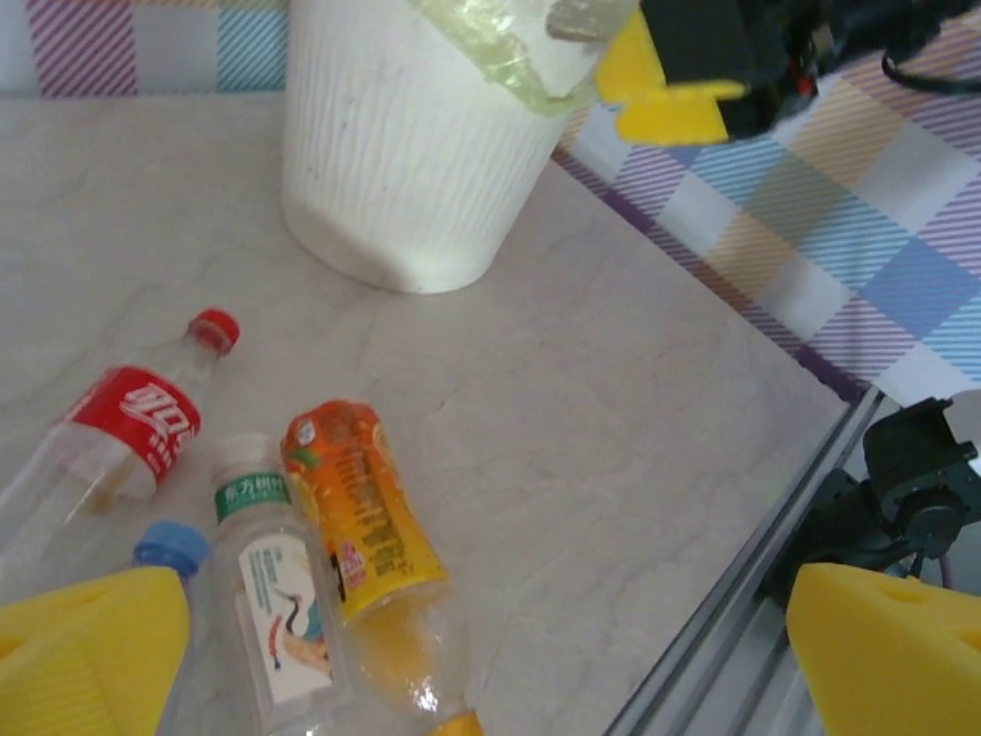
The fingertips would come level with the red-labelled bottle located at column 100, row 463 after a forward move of 0.184 m.
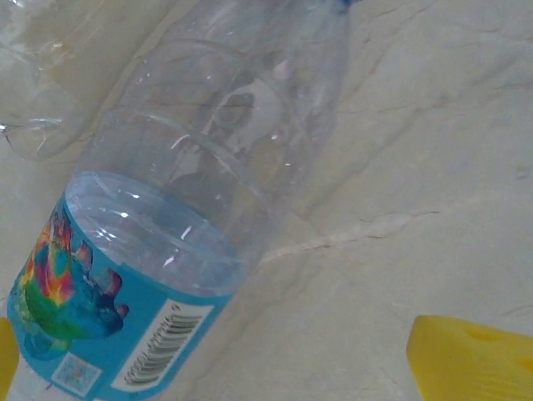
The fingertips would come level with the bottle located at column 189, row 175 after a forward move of 0.042 m.
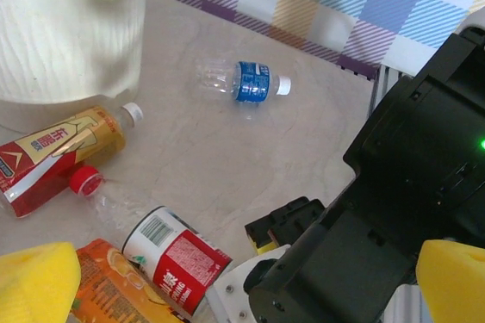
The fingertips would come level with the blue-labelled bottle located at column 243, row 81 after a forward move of 0.432 m.
